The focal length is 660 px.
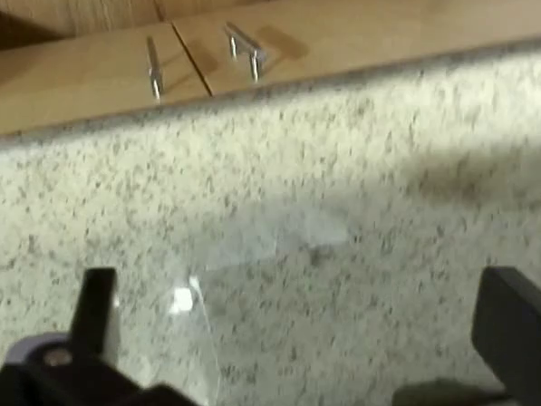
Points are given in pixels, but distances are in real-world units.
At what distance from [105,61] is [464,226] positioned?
51.7 centimetres

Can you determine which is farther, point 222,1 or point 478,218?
point 222,1

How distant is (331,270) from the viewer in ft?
1.52

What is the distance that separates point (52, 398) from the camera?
102 mm

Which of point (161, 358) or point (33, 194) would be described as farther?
point (161, 358)

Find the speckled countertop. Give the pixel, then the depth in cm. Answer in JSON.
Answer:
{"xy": [284, 175], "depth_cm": 43.0}

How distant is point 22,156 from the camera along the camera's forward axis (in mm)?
393

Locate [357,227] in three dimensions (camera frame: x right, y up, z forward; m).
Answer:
(0.057, -0.017, 0.455)

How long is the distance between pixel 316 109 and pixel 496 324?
10.74 inches

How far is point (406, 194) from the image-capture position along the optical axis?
1.484 feet

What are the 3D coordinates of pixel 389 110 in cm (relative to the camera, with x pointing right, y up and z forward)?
(7.2, 5.7, 42.8)

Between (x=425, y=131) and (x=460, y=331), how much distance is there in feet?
0.52

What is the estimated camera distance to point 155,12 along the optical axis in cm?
118.0

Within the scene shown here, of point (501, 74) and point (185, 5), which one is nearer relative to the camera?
point (501, 74)

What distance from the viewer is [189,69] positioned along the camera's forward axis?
677 mm

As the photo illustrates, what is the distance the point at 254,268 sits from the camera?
45.1cm

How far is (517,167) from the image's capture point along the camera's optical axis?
460 mm

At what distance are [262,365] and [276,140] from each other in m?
0.17
